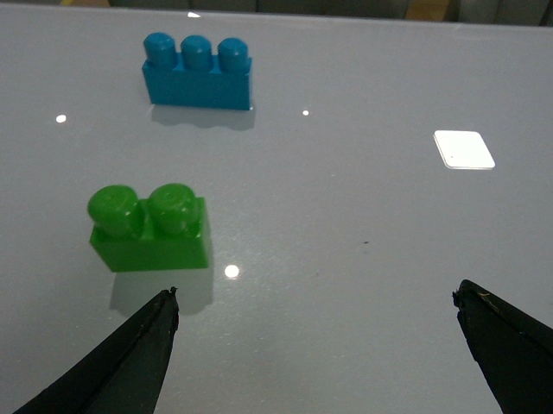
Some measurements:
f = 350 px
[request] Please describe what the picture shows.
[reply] The picture shows a blue toy brick, a green toy brick and a small white four-sided patch on a smooth grey surface, with two dark gripper fingers at the lower edges.
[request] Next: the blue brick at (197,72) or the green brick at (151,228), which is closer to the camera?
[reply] green brick
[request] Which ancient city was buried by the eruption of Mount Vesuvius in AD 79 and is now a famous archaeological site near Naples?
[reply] The city was Pompeii.
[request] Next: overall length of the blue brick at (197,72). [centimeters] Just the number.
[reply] 9
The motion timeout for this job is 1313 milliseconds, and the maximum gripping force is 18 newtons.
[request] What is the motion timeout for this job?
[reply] The motion timeout for this job is 1313 milliseconds.
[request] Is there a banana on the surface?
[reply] No, there is no banana on the surface.
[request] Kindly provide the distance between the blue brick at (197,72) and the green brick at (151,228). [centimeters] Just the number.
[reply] 17
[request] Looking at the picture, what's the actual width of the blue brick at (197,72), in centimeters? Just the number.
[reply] 6
